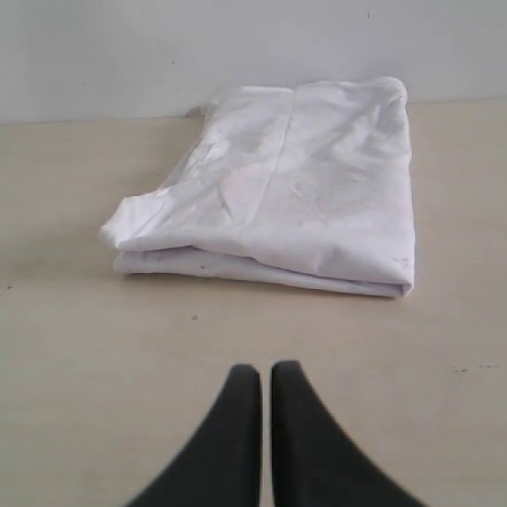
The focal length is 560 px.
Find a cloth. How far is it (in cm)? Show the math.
Position in the image: (290, 192)
Edges: (161, 187), (410, 187)
Span in pixels = 410 - 161 = 249 px
True span ≈ 22.4 cm
Distance = focal length · true span / span in pixels = 560 · 22.4 / 249 = 50.4 cm
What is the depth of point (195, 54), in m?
0.64
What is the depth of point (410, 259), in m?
0.39
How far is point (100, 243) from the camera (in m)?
0.49
